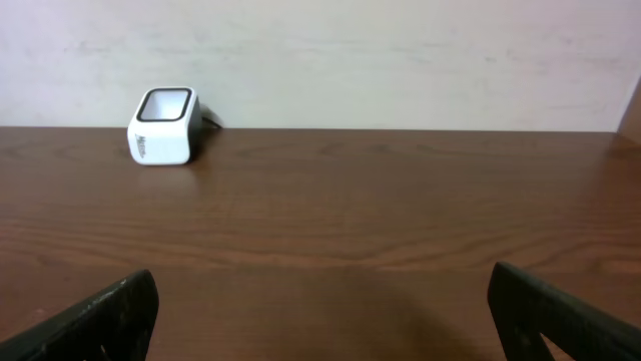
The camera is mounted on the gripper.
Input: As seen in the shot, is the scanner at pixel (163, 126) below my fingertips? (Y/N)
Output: N.
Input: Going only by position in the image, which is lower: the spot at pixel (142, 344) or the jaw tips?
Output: The spot at pixel (142, 344).
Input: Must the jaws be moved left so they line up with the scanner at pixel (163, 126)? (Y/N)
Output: Y.
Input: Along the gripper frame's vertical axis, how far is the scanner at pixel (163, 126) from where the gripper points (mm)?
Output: 51 millimeters down.
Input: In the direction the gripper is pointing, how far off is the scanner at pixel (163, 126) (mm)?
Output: Approx. 373 millimeters.
